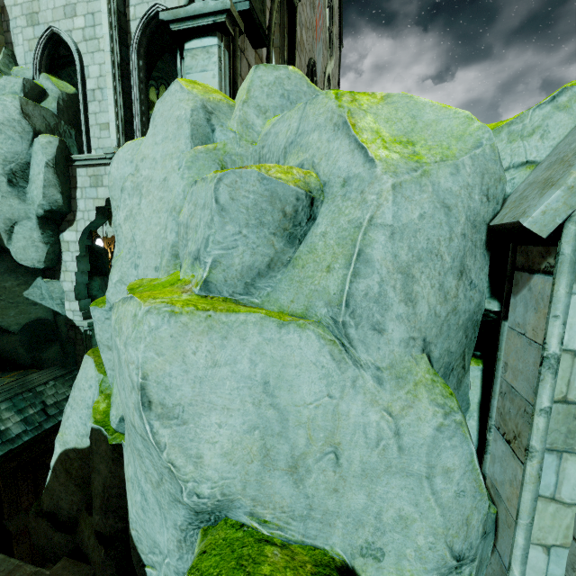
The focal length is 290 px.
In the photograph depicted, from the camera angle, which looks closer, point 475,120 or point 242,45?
point 475,120

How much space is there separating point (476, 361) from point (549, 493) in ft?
4.96

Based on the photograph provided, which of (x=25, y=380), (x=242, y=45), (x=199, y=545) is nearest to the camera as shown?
(x=199, y=545)

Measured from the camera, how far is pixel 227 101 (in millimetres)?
4145

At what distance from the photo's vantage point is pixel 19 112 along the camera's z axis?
1012cm

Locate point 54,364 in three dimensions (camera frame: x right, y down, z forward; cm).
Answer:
(-1002, 330, 1235)

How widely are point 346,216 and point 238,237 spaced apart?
37.2 inches

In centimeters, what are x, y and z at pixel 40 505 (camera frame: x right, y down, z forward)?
(-488, 429, 569)

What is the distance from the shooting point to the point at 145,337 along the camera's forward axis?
210 cm

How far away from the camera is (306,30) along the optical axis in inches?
406

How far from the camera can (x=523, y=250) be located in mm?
2479

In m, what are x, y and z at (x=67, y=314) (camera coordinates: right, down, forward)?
(-9.36, 1.13, 12.25)

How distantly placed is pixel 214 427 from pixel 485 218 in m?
2.76

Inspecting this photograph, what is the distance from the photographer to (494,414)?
111 inches

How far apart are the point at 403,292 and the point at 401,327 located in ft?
0.94

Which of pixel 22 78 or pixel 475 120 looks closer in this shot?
pixel 475 120

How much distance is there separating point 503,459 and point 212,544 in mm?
2569

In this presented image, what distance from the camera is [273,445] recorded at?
7.05 feet

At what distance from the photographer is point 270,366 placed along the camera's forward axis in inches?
85.1

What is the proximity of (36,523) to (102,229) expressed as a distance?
31189 millimetres

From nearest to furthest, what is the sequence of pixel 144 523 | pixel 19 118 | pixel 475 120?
pixel 475 120
pixel 144 523
pixel 19 118

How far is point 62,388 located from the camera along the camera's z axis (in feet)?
39.6

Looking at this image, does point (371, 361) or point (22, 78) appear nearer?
point (371, 361)
